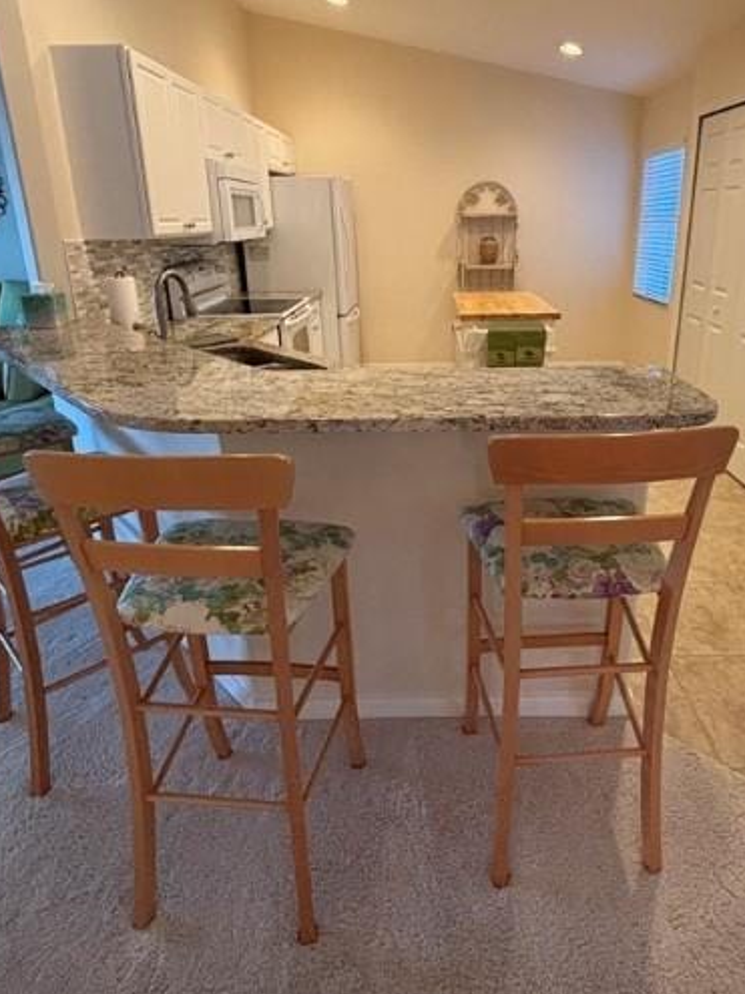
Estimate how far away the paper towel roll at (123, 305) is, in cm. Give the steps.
Opposite edges: (118, 274), (127, 330)
Real span ≈ 25.1 cm
Span in pixels = √((127 - 118)² + (330 - 274)²) = 57 px
Focal length ≈ 610 px
Distance from the camera = focal length · real span / span in pixels = 610 · 25.1 / 57 = 268.6 cm
